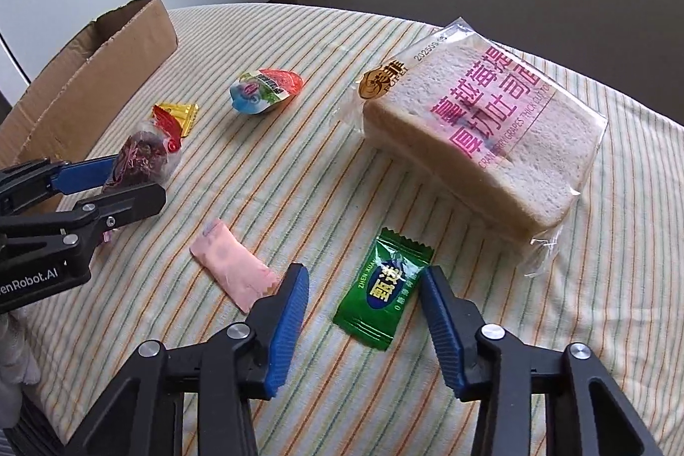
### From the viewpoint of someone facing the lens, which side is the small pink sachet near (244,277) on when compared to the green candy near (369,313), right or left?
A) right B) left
A)

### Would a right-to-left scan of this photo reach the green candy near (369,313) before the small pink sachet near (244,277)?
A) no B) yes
B)

